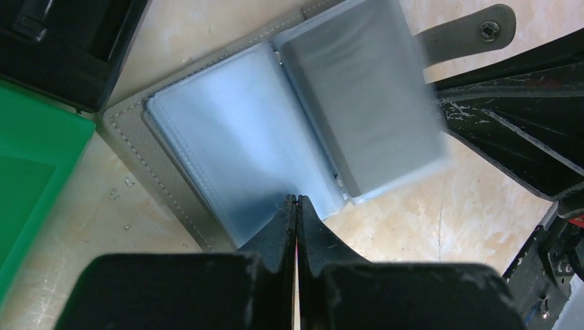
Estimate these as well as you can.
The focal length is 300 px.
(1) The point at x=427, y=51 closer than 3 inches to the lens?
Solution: no
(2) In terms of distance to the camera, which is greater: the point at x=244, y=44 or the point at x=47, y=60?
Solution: the point at x=244, y=44
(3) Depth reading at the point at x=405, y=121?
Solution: 5.7 inches
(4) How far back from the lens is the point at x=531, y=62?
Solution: 4.7 inches
